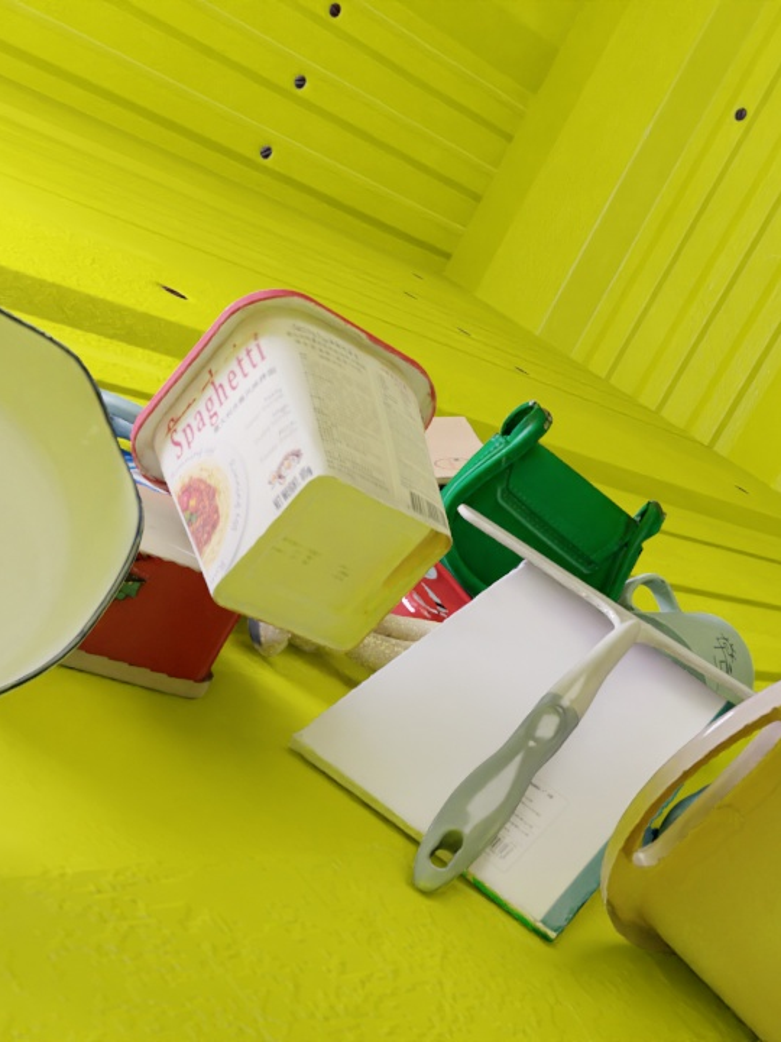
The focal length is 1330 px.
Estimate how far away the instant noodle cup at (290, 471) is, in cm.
58.0
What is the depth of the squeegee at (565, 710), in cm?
63.2
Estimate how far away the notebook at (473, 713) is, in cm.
65.8
